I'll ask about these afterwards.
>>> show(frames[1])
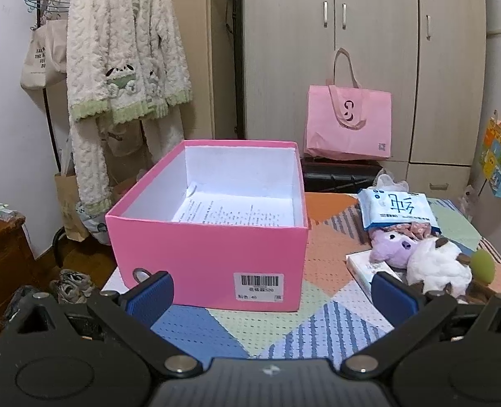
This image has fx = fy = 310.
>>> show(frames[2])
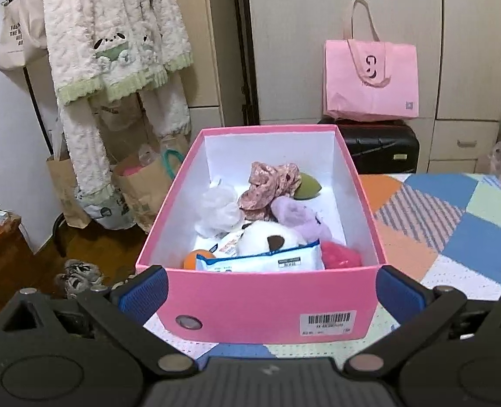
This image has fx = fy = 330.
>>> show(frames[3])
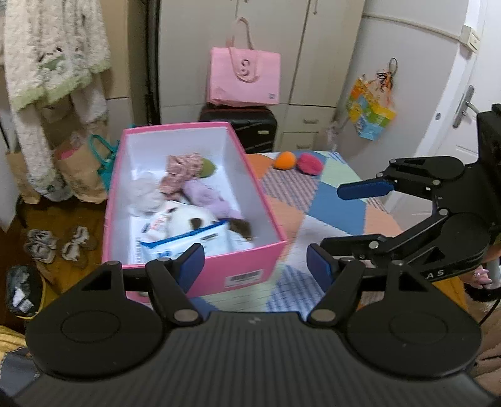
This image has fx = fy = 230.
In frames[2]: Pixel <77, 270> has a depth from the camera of 123.4cm.
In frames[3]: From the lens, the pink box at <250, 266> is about 27.0cm away.
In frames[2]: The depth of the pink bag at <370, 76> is 94.5cm.
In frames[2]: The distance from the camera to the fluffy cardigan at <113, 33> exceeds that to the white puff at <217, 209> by 36.9cm.
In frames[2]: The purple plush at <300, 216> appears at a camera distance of 36.6cm.
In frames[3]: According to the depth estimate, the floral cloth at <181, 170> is 36.3cm from the camera.
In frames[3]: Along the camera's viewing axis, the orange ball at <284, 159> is 52.1cm out.
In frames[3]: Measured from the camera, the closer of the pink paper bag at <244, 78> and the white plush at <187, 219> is the white plush.
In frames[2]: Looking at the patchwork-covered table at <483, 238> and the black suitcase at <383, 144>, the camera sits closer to the patchwork-covered table.
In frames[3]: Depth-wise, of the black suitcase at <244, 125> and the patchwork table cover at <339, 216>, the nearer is the patchwork table cover.
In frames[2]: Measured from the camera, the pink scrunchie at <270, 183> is 39.8cm away.
